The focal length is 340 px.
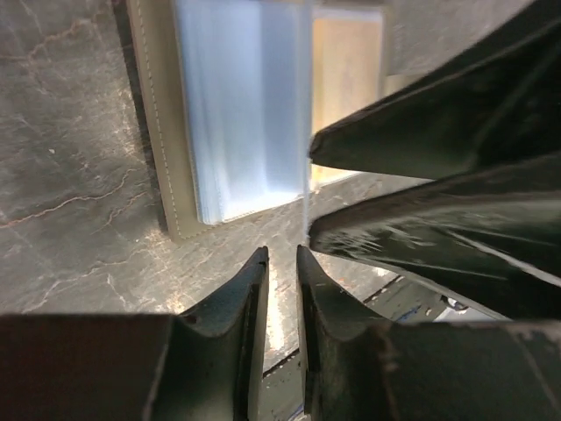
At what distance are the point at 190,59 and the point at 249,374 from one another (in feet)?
0.413

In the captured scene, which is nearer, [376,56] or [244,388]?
[244,388]

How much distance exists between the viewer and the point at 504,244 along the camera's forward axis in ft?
0.302

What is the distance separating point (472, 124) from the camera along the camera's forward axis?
0.116 metres

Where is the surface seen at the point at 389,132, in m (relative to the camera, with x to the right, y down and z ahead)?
(0.036, -0.028, 0.120)

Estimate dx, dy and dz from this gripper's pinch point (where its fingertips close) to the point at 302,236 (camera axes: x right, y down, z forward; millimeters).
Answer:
(13, -3, 78)

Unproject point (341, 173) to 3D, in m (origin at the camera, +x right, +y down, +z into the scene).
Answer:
(0.036, -0.024, 0.220)

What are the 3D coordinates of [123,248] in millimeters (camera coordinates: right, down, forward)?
(-72, 16, 150)

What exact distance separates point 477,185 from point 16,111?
0.142 metres

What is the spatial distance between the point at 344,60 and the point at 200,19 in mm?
86

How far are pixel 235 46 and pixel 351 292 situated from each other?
21.5 cm

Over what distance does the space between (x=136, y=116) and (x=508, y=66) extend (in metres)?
0.131

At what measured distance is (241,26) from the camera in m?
0.143

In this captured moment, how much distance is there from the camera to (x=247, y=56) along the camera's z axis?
0.488ft

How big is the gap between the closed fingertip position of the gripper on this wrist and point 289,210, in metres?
0.065

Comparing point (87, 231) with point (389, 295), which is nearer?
point (87, 231)

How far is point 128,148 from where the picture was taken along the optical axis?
0.456ft

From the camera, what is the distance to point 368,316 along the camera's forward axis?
0.076 metres

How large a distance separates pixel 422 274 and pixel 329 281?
3.0cm

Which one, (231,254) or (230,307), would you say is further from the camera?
(231,254)

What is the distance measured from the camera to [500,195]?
0.079 meters

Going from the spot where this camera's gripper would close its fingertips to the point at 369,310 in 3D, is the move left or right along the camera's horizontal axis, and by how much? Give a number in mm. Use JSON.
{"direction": "right", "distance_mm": 22}

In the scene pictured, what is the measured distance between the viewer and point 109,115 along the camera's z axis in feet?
0.429

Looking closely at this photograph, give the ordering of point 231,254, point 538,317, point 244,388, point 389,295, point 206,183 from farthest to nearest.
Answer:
point 389,295 > point 231,254 > point 206,183 > point 538,317 > point 244,388

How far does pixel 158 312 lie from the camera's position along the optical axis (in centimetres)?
17.2

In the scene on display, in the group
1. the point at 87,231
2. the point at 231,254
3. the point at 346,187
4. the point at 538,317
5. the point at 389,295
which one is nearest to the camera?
the point at 538,317

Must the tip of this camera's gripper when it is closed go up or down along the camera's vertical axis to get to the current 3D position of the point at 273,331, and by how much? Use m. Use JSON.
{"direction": "down", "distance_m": 0.064}
